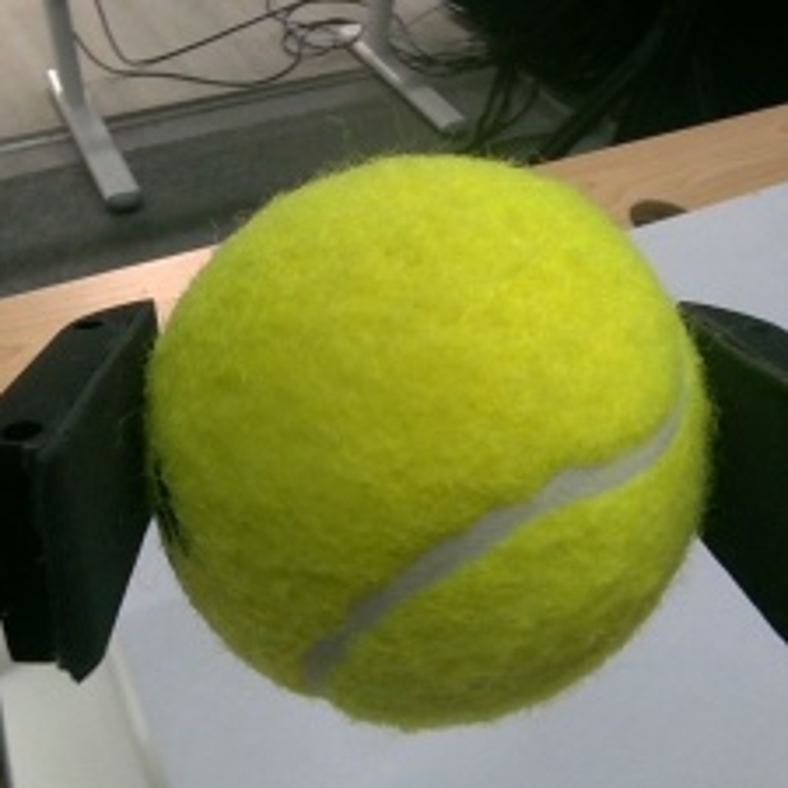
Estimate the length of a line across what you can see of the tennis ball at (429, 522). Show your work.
Physical size ≈ 5.4 cm
Edges: (429, 155), (429, 726)
Apparent size = 726 − 155 = 571 px
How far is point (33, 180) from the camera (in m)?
1.56
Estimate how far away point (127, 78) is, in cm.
187.1
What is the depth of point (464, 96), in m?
1.97
